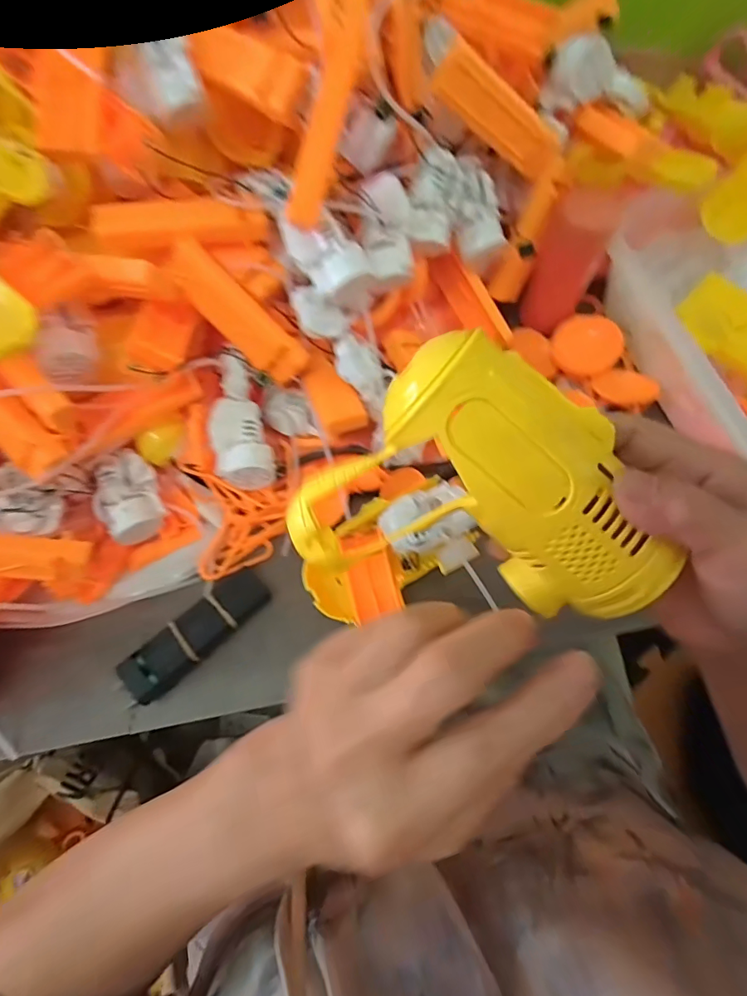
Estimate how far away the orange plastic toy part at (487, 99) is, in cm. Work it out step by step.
Edges: (441, 61), (548, 165)
True size ≈ 10.9 cm
Apparent size = √((548 - 441)² + (165 - 61)²) = 149 px
Focal length ≈ 460 px
Distance from the camera = focal length × true size / apparent size = 460 × 10.9 / 149 = 33.7 cm
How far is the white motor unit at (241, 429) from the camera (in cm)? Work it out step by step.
Edges: (222, 352), (256, 491)
True size ≈ 10.6 cm
Apparent size = √((256 - 222)² + (491 - 352)²) = 143 px
Distance from the camera = focal length × true size / apparent size = 460 × 10.6 / 143 = 34.1 cm
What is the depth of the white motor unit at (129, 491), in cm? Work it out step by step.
Edges: (129, 448), (129, 545)
True size ≈ 7.3 cm
Apparent size = 545 - 448 = 97 px
Distance from the camera = focal length × true size / apparent size = 460 × 7.3 / 97 = 34.6 cm
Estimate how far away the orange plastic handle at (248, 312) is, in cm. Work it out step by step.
Edges: (172, 253), (299, 375)
True size ≈ 12.6 cm
Apparent size = √((299 - 172)² + (375 - 253)²) = 176 px
Distance from the camera = focal length × true size / apparent size = 460 × 12.6 / 176 = 32.9 cm
